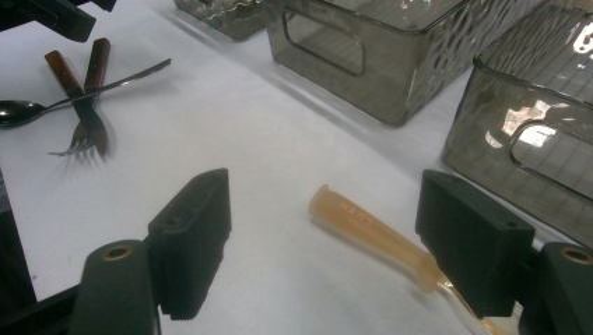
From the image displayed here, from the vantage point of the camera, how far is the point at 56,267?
0.188m

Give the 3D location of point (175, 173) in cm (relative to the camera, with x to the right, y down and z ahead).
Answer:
(-8.9, 0.5, 22.5)

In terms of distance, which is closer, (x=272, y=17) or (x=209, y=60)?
(x=272, y=17)

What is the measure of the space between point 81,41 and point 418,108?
262 millimetres

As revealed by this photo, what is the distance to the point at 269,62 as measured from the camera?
301 mm

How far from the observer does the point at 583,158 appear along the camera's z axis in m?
0.190

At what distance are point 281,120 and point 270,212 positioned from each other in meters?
0.085

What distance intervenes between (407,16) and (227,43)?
19.7 cm

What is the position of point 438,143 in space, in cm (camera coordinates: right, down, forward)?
(10.2, -1.8, 21.7)

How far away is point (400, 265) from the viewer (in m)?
0.167

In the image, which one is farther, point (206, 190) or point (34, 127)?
point (34, 127)

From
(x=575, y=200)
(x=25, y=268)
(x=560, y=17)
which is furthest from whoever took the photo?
(x=560, y=17)

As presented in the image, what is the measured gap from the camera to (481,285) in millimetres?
72

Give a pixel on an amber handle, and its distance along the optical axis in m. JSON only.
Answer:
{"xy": [371, 228], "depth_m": 0.170}

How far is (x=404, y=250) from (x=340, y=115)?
12.2 centimetres

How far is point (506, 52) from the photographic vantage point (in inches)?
6.94

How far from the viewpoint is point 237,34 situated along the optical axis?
0.323m

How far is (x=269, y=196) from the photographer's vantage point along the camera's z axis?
0.204 metres
